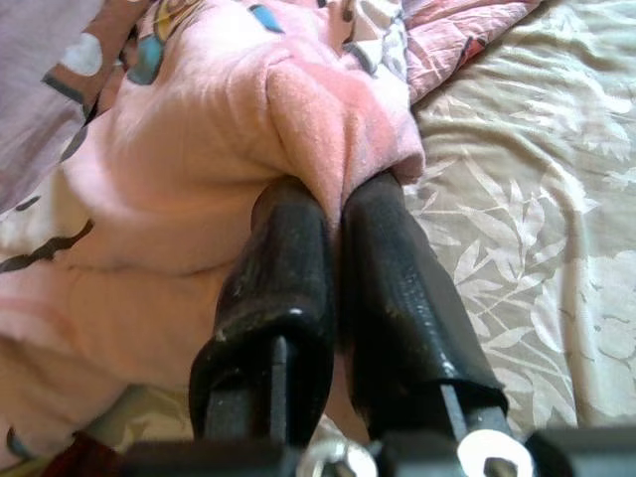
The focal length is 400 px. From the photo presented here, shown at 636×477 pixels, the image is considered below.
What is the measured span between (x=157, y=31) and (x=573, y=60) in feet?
1.104

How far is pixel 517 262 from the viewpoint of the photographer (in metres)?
0.274

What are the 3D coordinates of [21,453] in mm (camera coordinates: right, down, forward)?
(-180, 133, 240)

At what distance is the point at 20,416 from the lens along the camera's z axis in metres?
0.235

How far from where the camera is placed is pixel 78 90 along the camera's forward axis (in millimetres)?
301

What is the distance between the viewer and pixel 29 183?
254mm

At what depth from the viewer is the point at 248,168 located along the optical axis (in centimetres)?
9.0

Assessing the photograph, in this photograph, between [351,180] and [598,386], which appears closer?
[351,180]

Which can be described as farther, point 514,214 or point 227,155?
point 514,214

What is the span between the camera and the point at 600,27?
0.351m

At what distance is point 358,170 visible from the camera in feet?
0.237

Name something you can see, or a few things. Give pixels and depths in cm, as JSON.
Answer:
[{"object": "floral sheet", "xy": [526, 229], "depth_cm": 28.4}]

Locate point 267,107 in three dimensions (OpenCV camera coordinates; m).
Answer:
(-0.010, -0.025, 0.078)

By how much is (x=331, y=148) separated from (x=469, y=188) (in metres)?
0.257

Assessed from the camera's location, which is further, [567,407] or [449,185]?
[449,185]

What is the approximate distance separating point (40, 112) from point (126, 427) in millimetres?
233

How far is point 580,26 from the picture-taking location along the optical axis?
353 mm

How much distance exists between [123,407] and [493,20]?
0.419 meters
